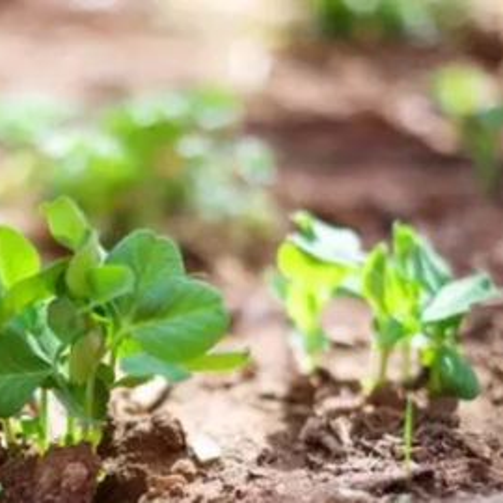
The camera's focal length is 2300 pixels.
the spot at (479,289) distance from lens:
75 centimeters
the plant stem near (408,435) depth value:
74 centimeters
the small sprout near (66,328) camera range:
69 centimeters
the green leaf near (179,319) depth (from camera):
69 centimeters
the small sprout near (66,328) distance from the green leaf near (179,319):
3 centimeters
